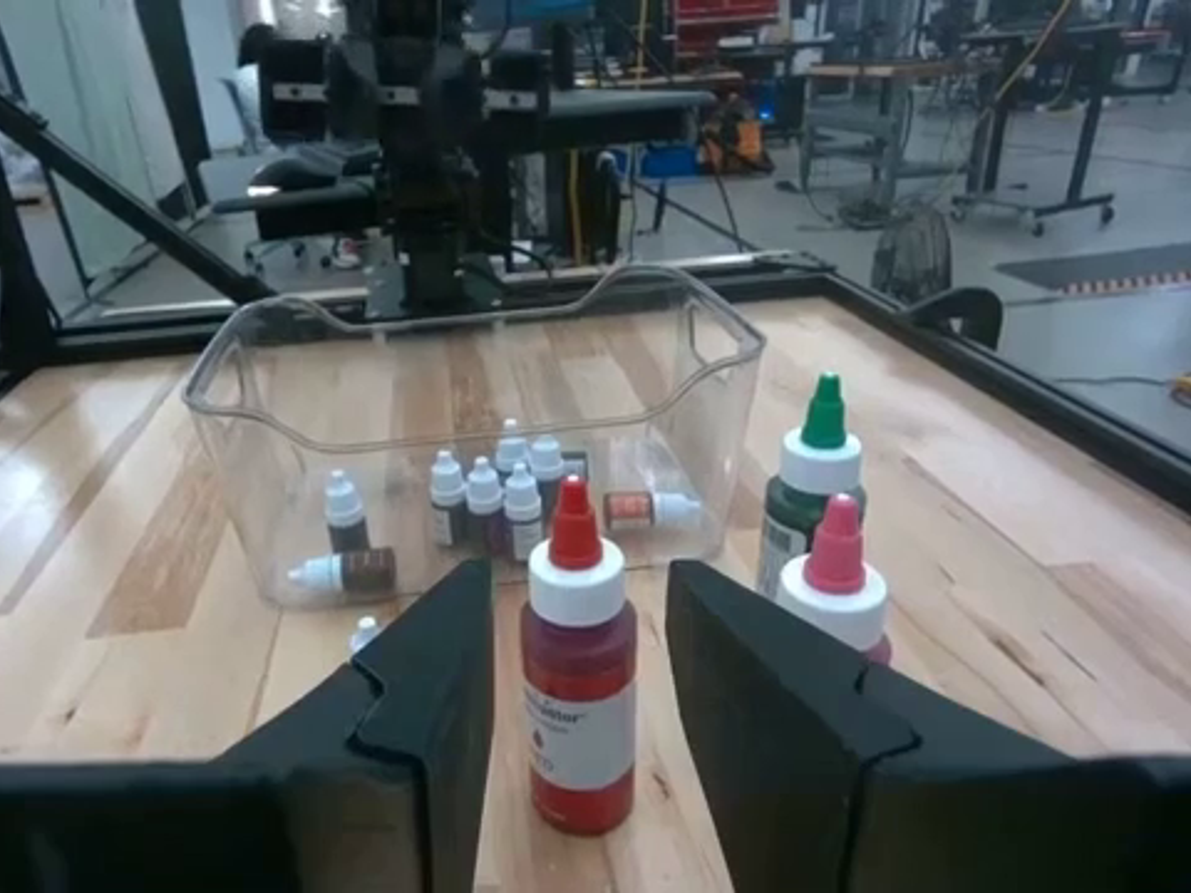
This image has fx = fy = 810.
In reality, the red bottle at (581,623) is 1.2 inches wide.
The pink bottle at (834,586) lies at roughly 8.1 inches from the camera.
